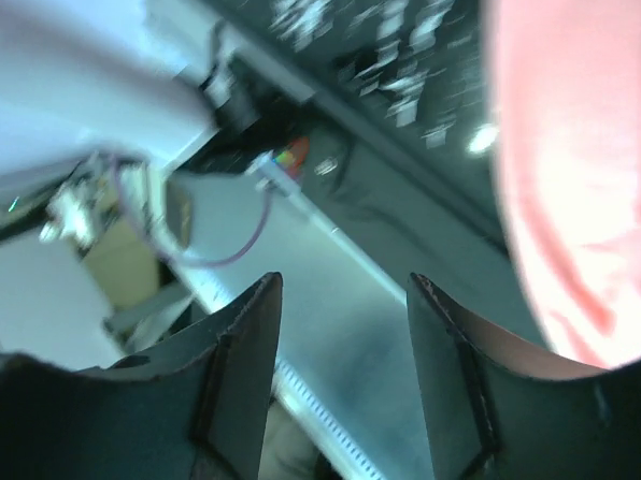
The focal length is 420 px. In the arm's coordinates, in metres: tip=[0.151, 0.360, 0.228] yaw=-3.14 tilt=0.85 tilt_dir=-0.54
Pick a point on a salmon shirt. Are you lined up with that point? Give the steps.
Salmon shirt: at (592, 179)
Going straight down, the gripper lands at: (564, 152)
Offset right in the image ≈ 0.020 m
Offset up in the image ≈ -0.015 m
Image right, in the arm's axes = (cos(yaw), sin(yaw)) = (cos(-3.14), sin(-3.14)) = (-1.000, -0.002)
Image up, in the arm's axes = (-sin(yaw), cos(yaw)) = (0.002, -1.000)
Move = offset right × image right + offset up × image up = 0.020 × (-1.000, -0.002) + (-0.015) × (0.002, -1.000) = (-0.020, 0.015) m
Target = tip + move = (0.151, 0.360) + (-0.020, 0.015) = (0.131, 0.375) m
Length of the move = √((-0.020)² + 0.015²) = 0.025 m
Lined up (within 0.02 m)? 0.025 ≥ 0.02, so no
